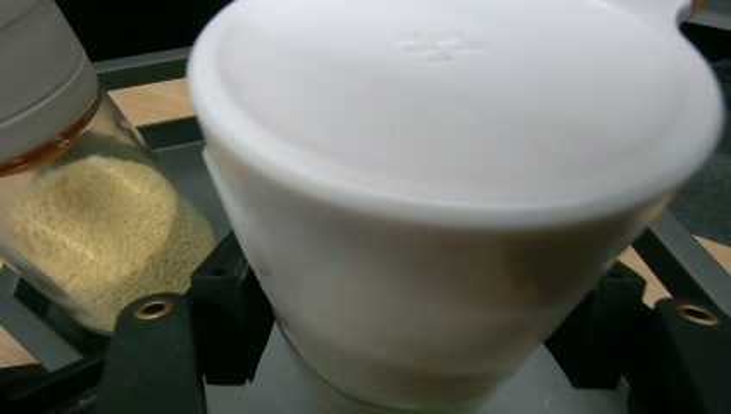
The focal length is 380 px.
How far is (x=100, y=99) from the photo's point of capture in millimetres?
134

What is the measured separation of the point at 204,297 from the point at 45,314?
162mm

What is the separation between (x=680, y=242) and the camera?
0.14 meters

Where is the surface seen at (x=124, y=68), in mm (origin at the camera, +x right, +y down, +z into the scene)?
(-160, -94, 249)

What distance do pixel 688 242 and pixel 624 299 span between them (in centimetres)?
10.8

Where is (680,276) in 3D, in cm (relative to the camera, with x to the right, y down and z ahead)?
(12.1, 2.6, 14.2)

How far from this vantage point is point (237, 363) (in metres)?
0.08

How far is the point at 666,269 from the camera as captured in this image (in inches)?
5.80

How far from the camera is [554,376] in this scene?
0.17 metres

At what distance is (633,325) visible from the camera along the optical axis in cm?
7.2

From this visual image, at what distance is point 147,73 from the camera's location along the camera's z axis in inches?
9.92

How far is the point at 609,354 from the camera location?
7.4cm

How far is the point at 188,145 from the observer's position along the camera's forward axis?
0.28m

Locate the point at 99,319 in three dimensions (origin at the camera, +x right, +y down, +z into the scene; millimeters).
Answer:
(-110, 47, 155)
